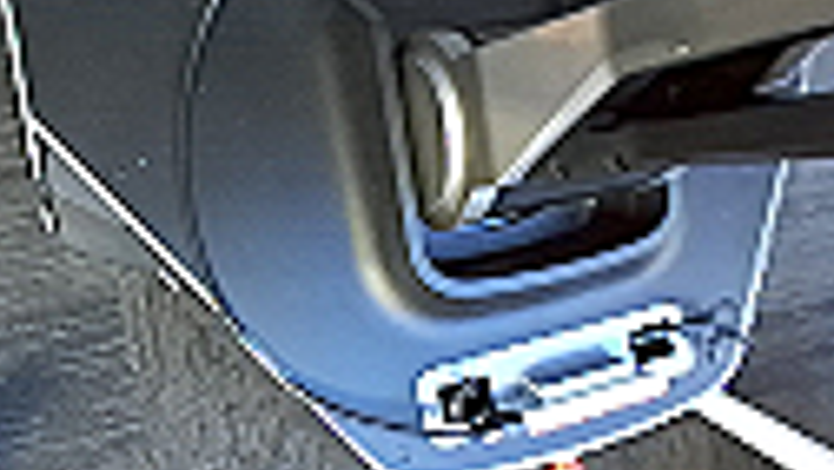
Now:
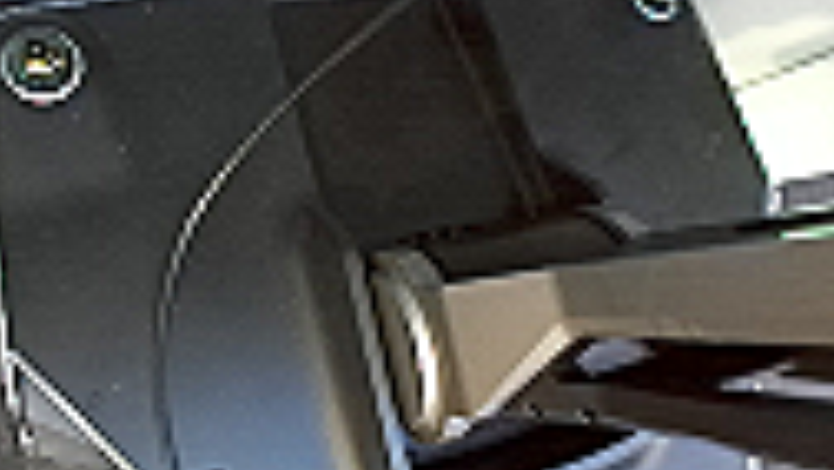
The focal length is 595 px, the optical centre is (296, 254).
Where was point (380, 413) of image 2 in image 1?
[400, 197]
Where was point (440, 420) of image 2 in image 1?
[462, 194]
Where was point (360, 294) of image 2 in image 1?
[387, 75]
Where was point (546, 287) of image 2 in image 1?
[591, 25]
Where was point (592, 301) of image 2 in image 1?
[641, 25]
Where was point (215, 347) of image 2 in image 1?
[239, 130]
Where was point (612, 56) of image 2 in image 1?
out of view
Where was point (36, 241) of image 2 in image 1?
[54, 10]
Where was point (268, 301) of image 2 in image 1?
[293, 86]
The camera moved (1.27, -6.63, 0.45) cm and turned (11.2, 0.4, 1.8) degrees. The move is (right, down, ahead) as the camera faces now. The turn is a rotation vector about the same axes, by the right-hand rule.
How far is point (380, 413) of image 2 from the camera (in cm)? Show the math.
Match in image 1: (400, 197)
Lens distortion: small
Corrected for the turn = (400, 197) rotated by (-11.2, -0.4, -1.8) degrees = (396, 310)
Shift in y = 310 - 413 = -103 px
Pixels from centre = 310 - 254 = 56 px
Depth = (focal length * move down - pixels from centre * move ahead) / shift = (595 * (-6.63) - 56 * 0.45) / (-103) = (-3944.85 - 25.2) / (-103) = -3970.05 / (-103) = 38.5 cm
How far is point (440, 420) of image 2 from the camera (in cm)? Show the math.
Match in image 1: (462, 194)
Lens distortion: small
Corrected for the turn = (462, 194) rotated by (-11.2, -0.4, -1.8) degrees = (457, 306)
Shift in y = 306 - 420 = -114 px
Pixels from centre = 306 - 254 = 52 px
Depth = (focal length * move down - pixels from centre * move ahead) / shift = (595 * (-6.63) - 52 * 0.45) / (-114) = (-3944.85 - 23.4) / (-114) = -3968.25 / (-114) = 34.8 cm
